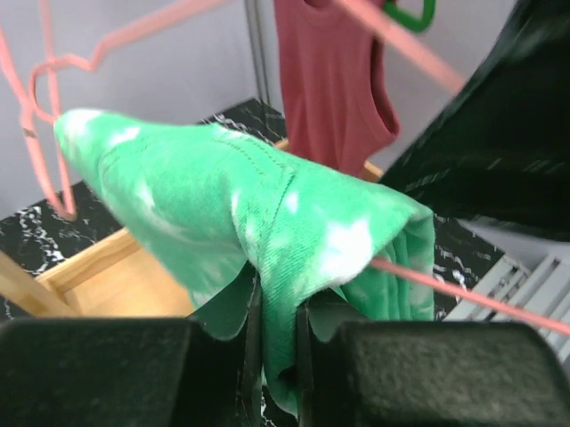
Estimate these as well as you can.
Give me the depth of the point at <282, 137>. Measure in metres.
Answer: Roughly 0.803 m
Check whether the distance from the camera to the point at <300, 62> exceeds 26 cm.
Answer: Yes
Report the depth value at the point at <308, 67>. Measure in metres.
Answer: Roughly 0.516 m
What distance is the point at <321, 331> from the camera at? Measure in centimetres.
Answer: Roughly 6.7 cm
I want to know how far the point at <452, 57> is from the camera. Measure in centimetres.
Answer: Roughly 49.8 cm
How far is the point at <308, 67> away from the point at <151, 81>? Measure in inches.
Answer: Roughly 15.7 in
